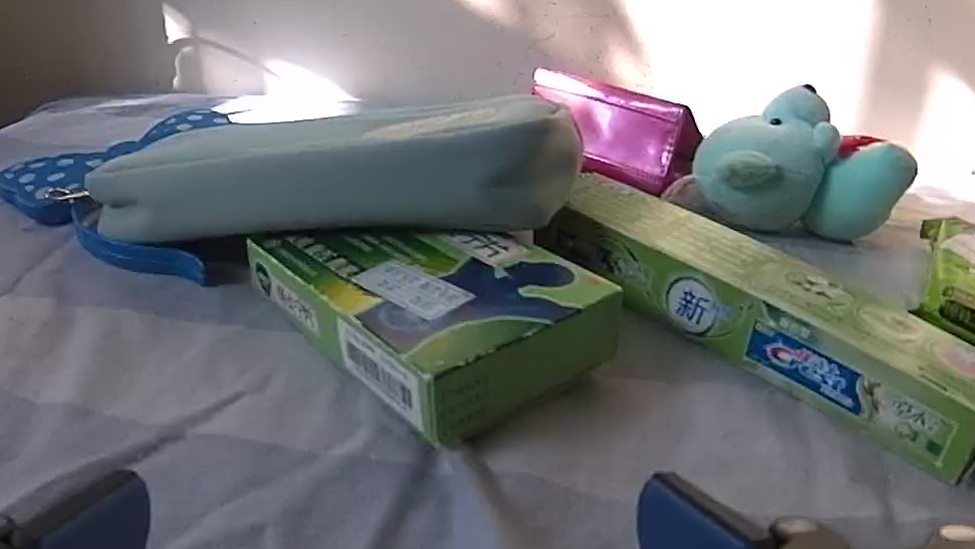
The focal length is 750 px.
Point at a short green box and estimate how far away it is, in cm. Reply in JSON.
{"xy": [441, 341], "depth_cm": 21.5}
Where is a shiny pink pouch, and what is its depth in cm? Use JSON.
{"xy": [612, 125], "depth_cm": 38.8}
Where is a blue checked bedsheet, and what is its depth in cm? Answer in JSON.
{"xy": [10, 361], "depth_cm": 26.4}
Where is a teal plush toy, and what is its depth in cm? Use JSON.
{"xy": [792, 166], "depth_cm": 30.7}
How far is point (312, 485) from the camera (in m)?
0.210
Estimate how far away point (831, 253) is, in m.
0.323
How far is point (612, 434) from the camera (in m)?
0.225
